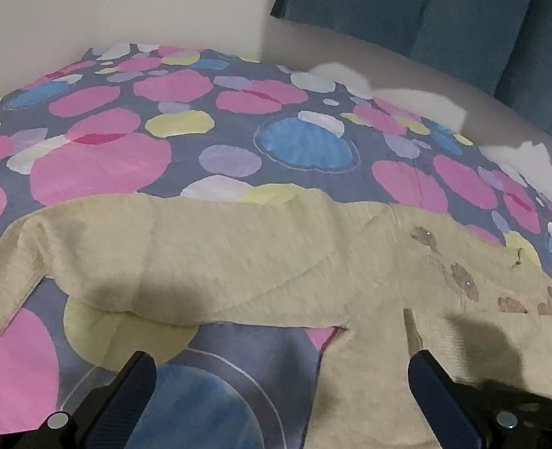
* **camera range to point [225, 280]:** 23.2 centimeters
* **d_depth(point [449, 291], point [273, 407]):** 11.6 centimeters
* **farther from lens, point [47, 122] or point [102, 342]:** point [47, 122]
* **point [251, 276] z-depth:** 24.2 centimeters
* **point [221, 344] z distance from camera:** 19.1 centimeters
